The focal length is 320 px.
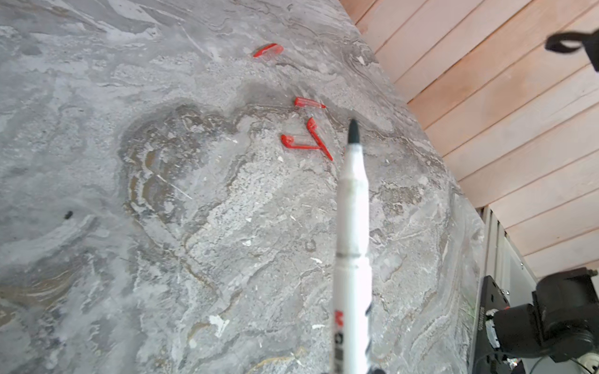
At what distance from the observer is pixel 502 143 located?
1.892ft

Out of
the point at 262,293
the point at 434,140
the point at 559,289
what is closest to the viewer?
the point at 262,293

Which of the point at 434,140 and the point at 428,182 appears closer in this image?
the point at 428,182

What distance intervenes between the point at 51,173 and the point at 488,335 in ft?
1.56

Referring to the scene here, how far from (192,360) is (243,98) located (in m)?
0.21

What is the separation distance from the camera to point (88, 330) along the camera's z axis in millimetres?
177

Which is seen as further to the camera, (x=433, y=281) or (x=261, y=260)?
(x=433, y=281)

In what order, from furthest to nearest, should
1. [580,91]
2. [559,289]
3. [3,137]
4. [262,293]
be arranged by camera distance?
[580,91] → [559,289] → [262,293] → [3,137]

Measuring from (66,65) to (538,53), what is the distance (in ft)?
2.06

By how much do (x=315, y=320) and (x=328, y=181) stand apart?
0.452ft

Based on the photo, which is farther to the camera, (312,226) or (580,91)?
(580,91)

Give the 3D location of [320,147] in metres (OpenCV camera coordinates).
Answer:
(0.026, -0.039, 0.350)

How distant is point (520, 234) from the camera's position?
24.60 inches

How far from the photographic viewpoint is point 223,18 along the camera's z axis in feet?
1.16

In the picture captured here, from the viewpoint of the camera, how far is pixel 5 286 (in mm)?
169

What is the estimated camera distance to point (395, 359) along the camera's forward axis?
0.938ft

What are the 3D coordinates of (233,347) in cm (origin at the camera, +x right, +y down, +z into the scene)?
(-4.1, 9.8, 21.1)

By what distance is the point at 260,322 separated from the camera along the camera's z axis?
22.8 centimetres

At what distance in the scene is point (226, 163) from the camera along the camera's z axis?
0.27 metres

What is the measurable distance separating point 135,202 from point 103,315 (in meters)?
0.07

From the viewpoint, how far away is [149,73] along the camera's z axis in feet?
0.88

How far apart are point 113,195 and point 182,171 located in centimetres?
4.6

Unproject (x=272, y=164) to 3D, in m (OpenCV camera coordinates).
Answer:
(-0.022, -0.018, 0.302)
